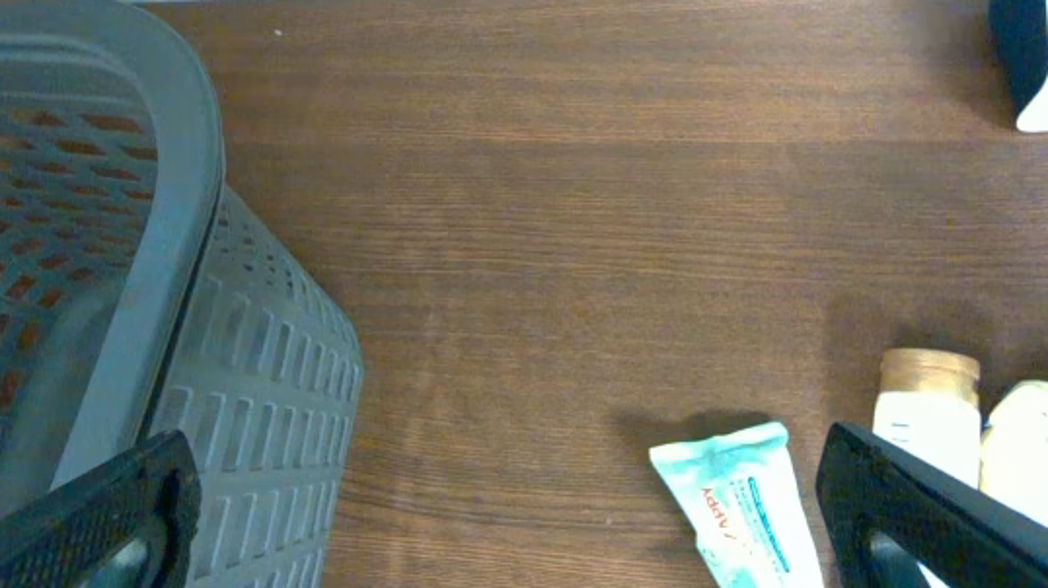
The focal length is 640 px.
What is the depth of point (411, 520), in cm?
40.6
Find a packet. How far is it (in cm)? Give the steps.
Location: (729, 477)
Opposite edges: (693, 527), (799, 502)
Size in the image = sqrt((799 - 693)**2 + (527 - 502)**2) = 109 px
Physical size ~ 6.5 cm
Distance from the camera = focal length * physical size / size in the image = 640 * 6.5 / 109 = 38.2 cm
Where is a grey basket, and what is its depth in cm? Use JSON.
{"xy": [96, 289], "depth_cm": 46.5}
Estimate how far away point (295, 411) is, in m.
0.316
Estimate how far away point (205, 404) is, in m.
0.227
